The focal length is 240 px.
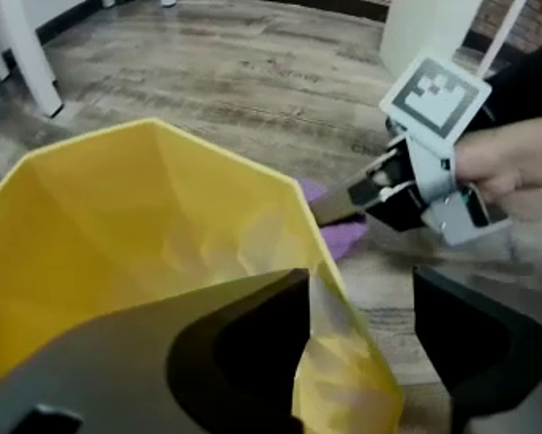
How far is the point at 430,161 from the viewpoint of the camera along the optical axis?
137 mm

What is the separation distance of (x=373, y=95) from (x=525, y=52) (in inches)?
45.63

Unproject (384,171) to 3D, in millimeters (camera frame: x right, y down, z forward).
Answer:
(89, -35, 173)

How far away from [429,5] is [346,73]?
0.318 meters

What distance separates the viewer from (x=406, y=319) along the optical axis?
0.319 metres

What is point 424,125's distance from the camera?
133 mm

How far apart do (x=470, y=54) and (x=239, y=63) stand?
3.607 ft

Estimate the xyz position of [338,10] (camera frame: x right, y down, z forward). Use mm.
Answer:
(260, -1021, 875)

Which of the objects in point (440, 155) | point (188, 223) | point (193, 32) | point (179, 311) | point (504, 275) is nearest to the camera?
point (179, 311)

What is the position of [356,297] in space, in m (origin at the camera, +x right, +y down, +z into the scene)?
(0.120, 0.126, 0.348)

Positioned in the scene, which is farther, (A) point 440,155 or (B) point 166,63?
(B) point 166,63

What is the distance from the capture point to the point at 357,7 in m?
0.826

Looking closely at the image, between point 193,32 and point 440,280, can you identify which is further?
point 193,32

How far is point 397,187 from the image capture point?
0.564 ft

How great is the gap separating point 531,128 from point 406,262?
0.295m

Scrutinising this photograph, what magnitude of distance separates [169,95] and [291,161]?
398 mm

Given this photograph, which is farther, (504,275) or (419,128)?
(504,275)

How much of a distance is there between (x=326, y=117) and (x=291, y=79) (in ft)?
0.608

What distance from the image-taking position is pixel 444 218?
0.523 feet

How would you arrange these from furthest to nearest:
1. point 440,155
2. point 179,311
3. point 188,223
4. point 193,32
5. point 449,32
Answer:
point 193,32 > point 449,32 > point 188,223 > point 440,155 > point 179,311

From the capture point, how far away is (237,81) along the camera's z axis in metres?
0.612

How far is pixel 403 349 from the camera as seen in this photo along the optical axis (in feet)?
0.995

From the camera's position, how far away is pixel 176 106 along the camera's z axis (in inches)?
22.69
